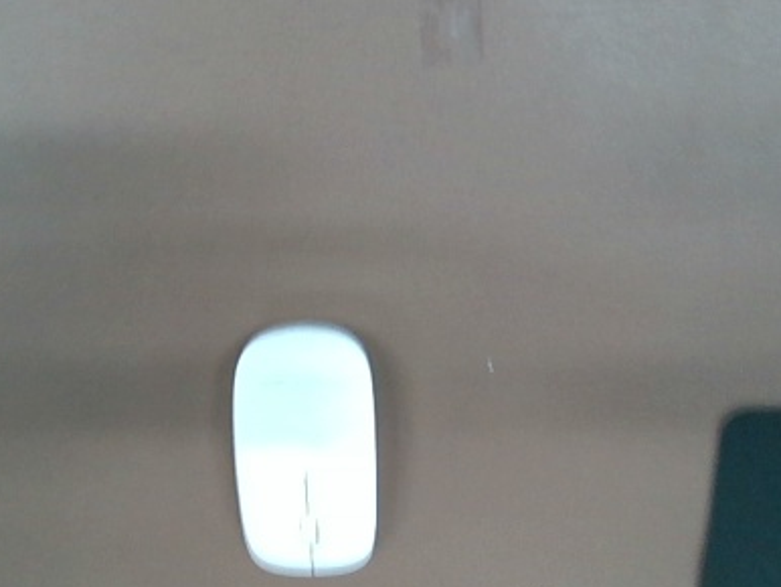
The width across the white mouse works out to 5.9 cm.
